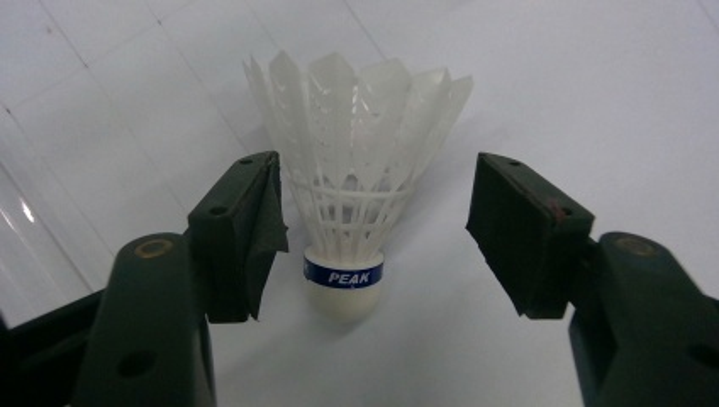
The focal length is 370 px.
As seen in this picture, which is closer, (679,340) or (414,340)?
(679,340)

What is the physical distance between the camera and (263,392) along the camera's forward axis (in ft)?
0.431

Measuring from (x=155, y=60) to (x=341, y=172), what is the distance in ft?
0.287

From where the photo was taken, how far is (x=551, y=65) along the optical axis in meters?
0.142

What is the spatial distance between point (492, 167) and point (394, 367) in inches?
3.23

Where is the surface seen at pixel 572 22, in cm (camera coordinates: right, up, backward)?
(8.3, 7.1, -14.3)

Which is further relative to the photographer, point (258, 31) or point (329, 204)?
point (258, 31)

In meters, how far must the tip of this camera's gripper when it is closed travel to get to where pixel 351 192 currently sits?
0.010

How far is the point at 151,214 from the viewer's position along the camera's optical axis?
13.0 cm

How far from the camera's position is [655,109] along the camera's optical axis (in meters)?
0.145

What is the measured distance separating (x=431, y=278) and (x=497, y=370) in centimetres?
4.3

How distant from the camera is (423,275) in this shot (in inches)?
5.38

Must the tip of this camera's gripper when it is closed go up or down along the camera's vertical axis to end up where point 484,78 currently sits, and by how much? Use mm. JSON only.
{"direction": "up", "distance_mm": 43}

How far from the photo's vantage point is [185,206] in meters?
0.131

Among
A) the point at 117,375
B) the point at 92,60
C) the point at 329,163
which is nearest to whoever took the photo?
the point at 117,375

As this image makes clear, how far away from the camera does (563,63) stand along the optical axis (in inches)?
5.60

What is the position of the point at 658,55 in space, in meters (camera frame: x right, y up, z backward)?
(0.119, 0.059, -0.145)

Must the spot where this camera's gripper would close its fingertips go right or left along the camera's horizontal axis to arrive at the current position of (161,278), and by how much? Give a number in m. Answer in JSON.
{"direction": "left", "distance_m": 0.040}

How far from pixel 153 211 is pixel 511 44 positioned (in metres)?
0.147

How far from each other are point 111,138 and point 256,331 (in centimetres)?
8.6

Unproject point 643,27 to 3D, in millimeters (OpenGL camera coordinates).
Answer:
(112, 70, -145)

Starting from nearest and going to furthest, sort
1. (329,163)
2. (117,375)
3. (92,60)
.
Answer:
1. (117,375)
2. (329,163)
3. (92,60)

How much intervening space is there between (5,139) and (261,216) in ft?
0.350

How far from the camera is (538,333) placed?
5.49 inches

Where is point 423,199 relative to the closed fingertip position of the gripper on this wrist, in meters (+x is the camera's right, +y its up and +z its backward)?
(0.019, -0.003, -0.030)

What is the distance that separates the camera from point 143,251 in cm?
7.3

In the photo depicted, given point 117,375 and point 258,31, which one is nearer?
point 117,375
